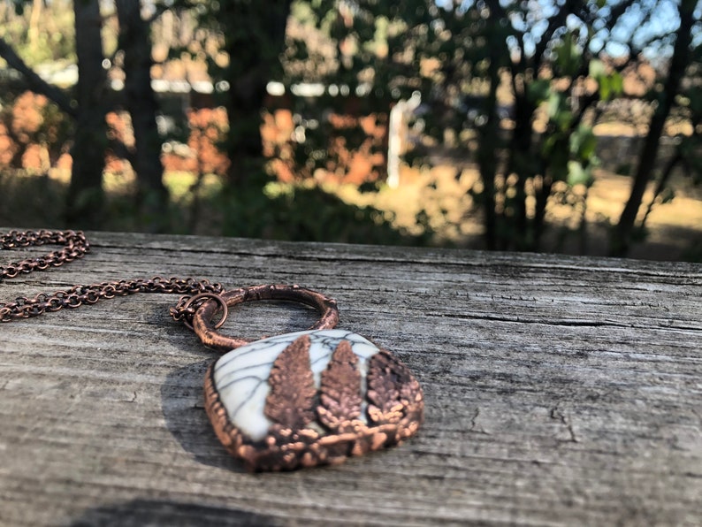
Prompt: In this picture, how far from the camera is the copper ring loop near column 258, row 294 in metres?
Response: roughly 0.180 metres

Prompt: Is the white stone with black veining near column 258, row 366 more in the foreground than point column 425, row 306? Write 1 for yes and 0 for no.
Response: 1

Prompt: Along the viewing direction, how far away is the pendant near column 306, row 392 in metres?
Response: roughly 0.135 metres

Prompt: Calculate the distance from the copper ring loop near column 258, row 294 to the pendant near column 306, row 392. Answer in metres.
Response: roughly 0.049 metres

